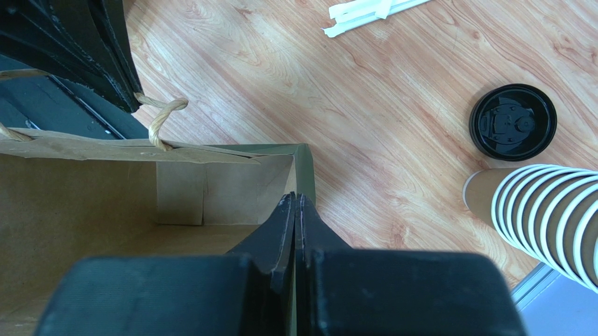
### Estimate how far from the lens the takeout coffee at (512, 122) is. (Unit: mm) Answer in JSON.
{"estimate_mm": 364}

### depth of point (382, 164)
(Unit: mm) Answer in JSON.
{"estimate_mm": 393}

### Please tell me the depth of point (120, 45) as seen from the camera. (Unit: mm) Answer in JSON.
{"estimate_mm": 167}

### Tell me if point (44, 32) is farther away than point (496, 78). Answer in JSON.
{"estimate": false}

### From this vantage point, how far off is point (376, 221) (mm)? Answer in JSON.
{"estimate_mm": 400}

